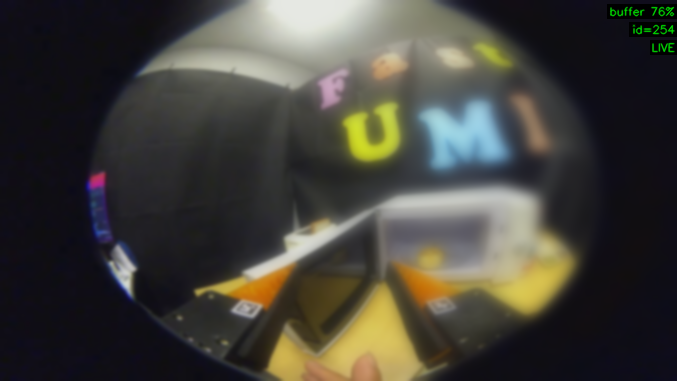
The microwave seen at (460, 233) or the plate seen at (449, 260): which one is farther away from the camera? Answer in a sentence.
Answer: I'd go with the microwave.
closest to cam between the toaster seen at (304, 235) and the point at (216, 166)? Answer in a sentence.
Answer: The toaster seen at (304, 235) is closest.
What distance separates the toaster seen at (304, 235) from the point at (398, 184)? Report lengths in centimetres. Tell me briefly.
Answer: Just about 44.3 cm.
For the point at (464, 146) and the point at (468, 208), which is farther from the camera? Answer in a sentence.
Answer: I'd go with the point at (464, 146).
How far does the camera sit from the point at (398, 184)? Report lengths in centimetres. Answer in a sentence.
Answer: Its depth is about 70.1 cm.
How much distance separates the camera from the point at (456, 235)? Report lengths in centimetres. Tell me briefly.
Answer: Around 49.4 cm.
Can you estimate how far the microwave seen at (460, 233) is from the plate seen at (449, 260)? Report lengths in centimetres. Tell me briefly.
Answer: roughly 16.3 cm
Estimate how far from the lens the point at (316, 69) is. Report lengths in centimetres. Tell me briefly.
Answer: Close to 184.3 cm.
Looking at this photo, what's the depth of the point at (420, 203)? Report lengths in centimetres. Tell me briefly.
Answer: Roughly 36.3 cm.
